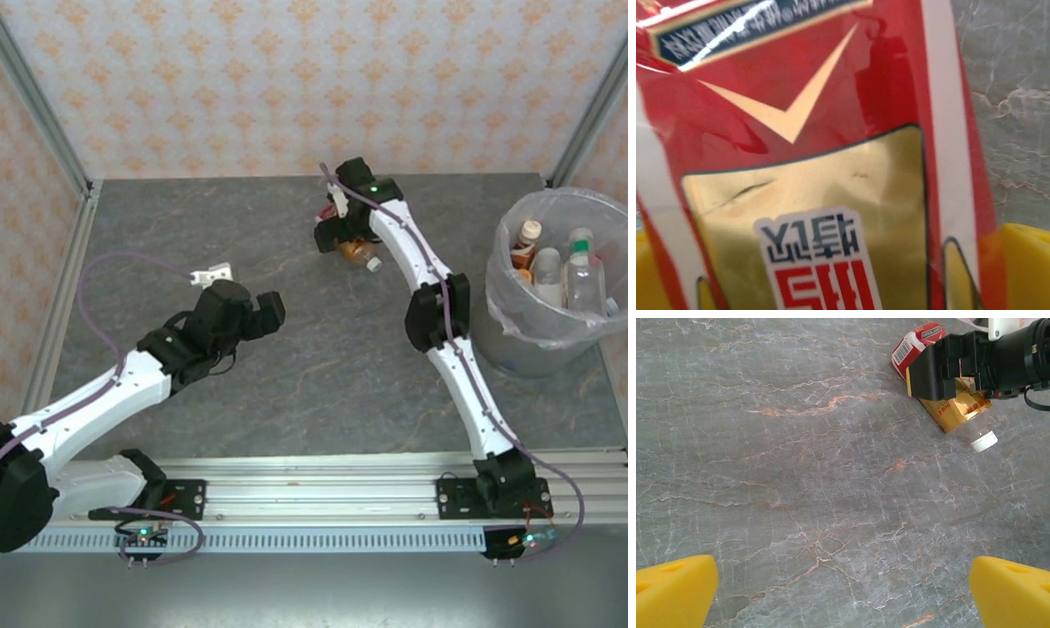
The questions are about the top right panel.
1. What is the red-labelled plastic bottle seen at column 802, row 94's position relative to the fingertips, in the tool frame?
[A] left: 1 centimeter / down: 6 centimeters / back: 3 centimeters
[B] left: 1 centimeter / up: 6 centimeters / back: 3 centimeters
B
